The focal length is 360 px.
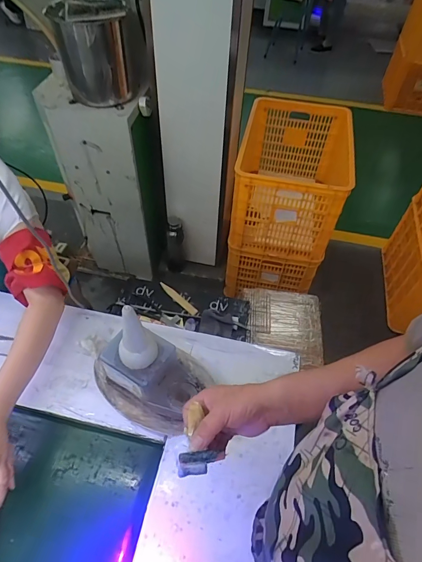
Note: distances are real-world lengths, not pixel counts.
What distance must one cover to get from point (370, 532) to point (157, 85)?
151.4cm

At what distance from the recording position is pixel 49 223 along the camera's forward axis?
7.580 feet

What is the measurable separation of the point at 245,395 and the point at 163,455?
0.305 metres

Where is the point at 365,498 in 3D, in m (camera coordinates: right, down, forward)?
(0.110, 0.155, 0.247)

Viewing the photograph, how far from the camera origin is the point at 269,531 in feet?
1.144

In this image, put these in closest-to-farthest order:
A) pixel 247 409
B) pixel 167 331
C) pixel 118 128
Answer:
pixel 247 409 < pixel 167 331 < pixel 118 128

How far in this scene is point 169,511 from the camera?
0.606m

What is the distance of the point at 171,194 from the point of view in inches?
76.29

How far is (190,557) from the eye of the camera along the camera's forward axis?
1.858ft

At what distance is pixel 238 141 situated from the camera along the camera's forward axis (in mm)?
1856

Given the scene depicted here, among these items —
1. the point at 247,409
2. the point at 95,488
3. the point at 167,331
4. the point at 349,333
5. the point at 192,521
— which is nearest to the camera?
the point at 247,409

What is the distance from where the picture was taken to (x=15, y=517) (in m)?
0.613

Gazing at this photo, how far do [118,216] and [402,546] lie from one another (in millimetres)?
1653

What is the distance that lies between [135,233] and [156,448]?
1237 mm

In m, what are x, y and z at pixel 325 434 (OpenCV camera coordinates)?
(0.118, 0.159, 0.360)

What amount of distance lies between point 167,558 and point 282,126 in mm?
1846

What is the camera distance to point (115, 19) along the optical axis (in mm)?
1149

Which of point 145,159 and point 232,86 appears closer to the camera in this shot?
point 145,159

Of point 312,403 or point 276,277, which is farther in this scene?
point 276,277

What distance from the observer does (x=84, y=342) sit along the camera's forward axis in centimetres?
76.4

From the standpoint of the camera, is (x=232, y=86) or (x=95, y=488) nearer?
(x=95, y=488)

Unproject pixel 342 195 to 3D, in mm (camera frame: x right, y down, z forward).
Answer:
(481, -310, 1329)

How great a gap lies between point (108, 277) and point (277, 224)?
1057 mm
